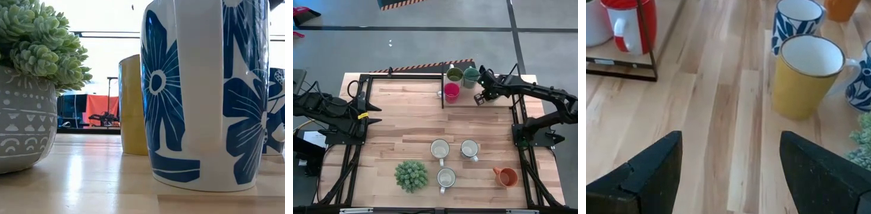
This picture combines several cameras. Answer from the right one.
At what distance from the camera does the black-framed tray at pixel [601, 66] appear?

50.0 centimeters

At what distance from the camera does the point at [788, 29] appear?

47.3 centimeters

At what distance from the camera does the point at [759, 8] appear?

66.9 centimeters

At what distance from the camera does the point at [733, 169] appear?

38.4 centimeters

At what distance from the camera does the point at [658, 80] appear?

48.5 centimeters

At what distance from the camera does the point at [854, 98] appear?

46.3 centimeters

